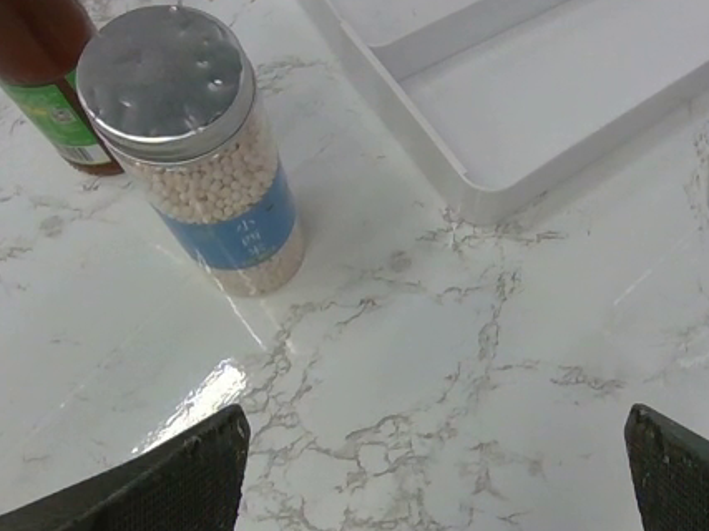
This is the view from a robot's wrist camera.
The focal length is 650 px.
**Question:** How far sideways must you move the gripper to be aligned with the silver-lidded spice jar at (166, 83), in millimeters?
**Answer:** 90 millimeters left.

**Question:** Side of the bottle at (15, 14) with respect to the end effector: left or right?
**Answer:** Left.

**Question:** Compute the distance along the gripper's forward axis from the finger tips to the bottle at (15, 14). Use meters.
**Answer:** 0.189 meters.

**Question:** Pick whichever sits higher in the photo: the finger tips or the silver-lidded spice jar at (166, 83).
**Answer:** The silver-lidded spice jar at (166, 83).

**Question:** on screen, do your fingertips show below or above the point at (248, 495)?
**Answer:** Above.

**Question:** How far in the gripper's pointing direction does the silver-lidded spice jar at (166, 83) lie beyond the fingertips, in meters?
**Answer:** 0.125 meters.

